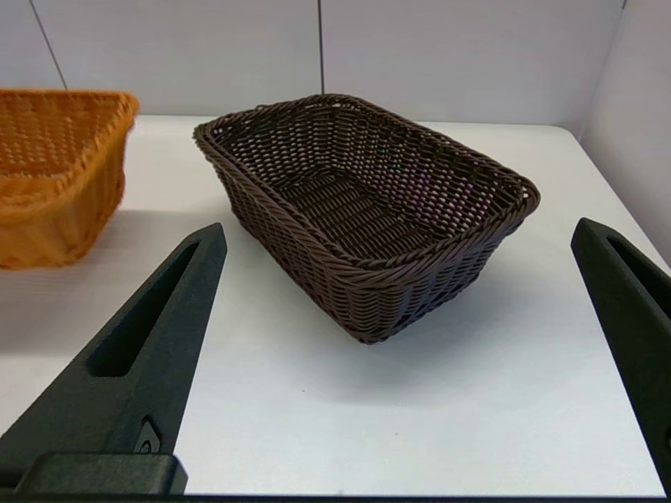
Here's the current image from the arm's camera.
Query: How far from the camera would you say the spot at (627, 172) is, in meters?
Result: 0.512
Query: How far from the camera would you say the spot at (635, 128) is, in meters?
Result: 0.497
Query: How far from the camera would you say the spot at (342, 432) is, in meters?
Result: 0.268
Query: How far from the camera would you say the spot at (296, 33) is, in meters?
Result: 0.584
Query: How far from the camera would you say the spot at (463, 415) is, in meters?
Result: 0.273
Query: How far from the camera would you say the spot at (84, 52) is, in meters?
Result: 0.631
